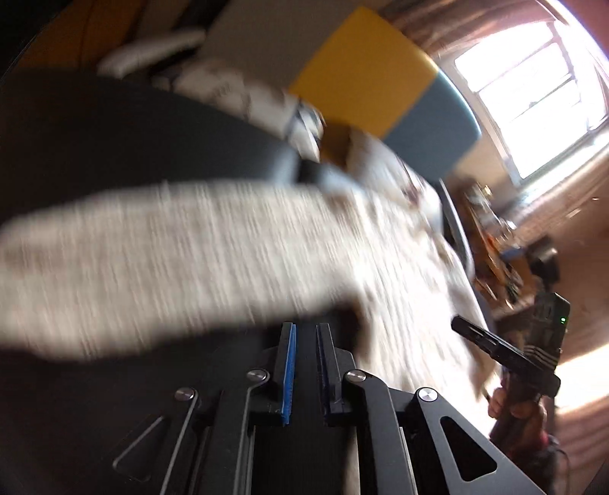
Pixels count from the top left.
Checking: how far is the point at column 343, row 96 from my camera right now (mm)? The depth is 653mm.
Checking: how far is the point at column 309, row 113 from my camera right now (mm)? The depth is 598mm.
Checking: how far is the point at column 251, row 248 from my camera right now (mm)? The depth is 195mm.
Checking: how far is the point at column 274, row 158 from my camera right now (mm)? The depth is 294mm.
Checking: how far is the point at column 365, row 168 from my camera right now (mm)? The depth is 675mm.
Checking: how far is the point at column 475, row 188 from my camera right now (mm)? The depth is 1087mm.
